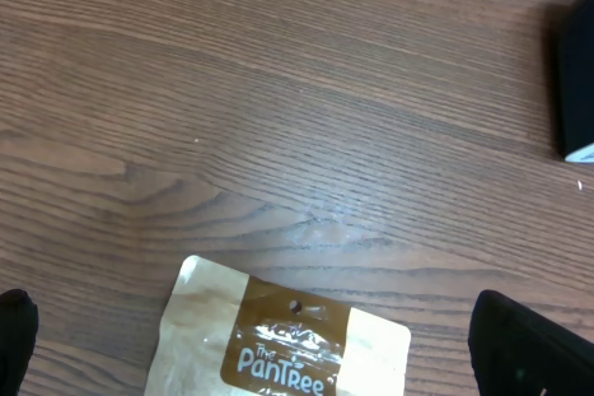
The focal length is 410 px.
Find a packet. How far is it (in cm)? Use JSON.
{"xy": [261, 338], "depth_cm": 24.9}
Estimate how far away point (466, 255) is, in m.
0.281
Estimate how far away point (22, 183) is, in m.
0.275
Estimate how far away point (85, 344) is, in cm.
26.2
